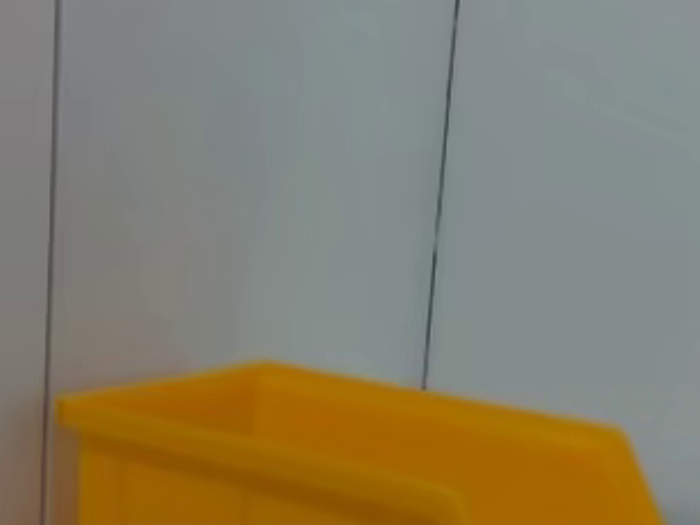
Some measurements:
**Please tell me whether point (x=352, y=345) or point (x=180, y=191) is farther from the camera.**
point (x=352, y=345)

**What's the depth of point (x=651, y=293) in this frame in mm? Roughly is fine. Don't use digits.**
eight hundred fifty-three millimetres

**Give me the depth of point (x=84, y=401). Measure in mm. Roughly is fine. Don't use digits.**
five hundred forty millimetres

**how much deeper in the frame is point (x=254, y=367) than point (x=30, y=256)
Measure in mm. Roughly is fine. Don't use digits.**
ninety-four millimetres

**Is point (x=272, y=523) in excess of 700 millimetres from the lens? Answer yes or no.**
no

**Point (x=272, y=523) is how far from point (x=180, y=191) in mm? Roughly is fine. Don't use digits.**
two hundred one millimetres

